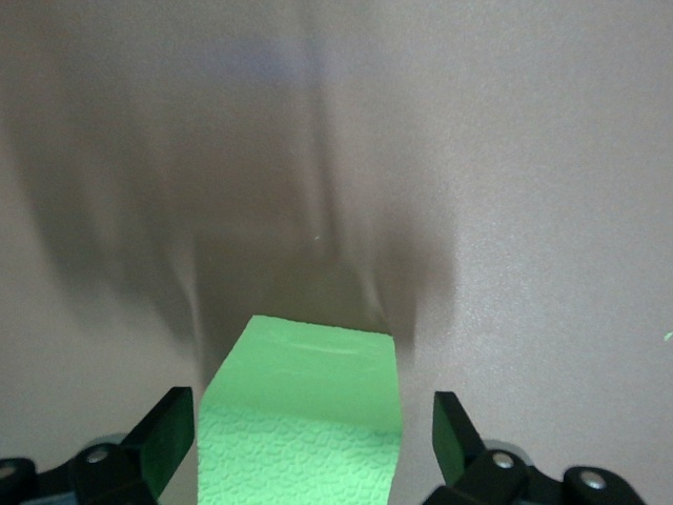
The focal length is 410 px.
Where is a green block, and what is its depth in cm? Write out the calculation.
Position in the image: (300, 416)
Endpoints: (200, 410), (400, 410)
Size in pixels = 400 - 200 = 200 px
Physical size ≈ 5.8 cm
Depth = focal length · physical size / size in pixels = 410 · 5.8 / 200 = 11.9 cm
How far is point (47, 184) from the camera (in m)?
0.158
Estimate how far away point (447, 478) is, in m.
0.130
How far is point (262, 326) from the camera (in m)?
0.162
